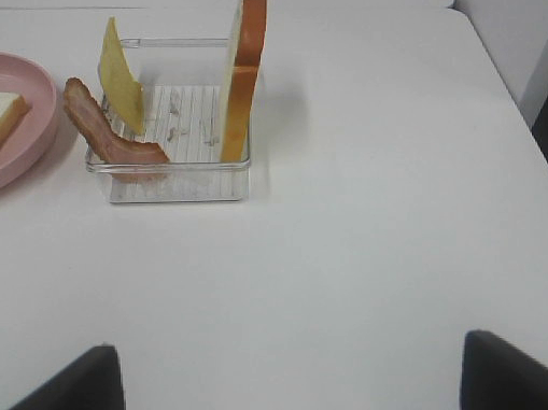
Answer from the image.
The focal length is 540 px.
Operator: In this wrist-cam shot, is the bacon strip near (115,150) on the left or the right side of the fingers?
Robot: left
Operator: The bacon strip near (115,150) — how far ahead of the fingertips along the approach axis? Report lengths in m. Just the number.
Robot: 0.344
